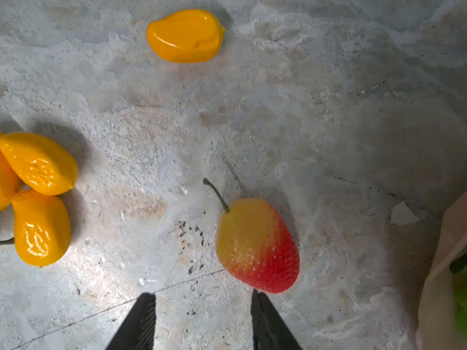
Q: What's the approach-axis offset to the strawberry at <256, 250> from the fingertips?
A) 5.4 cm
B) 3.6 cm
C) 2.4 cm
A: B
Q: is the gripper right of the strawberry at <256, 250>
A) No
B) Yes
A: A
